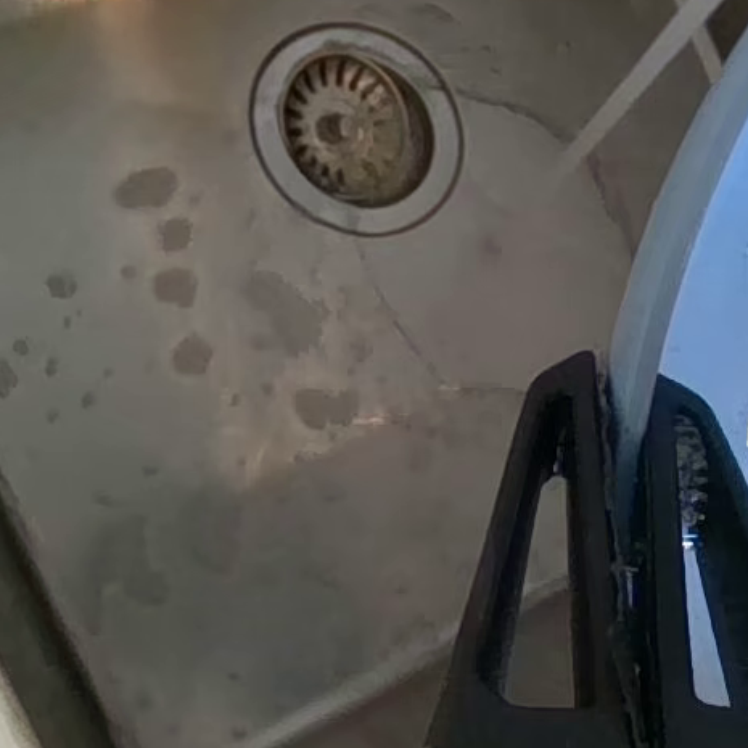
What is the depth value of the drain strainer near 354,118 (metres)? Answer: 0.561 m
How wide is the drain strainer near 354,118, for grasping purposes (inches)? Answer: 4.4 in
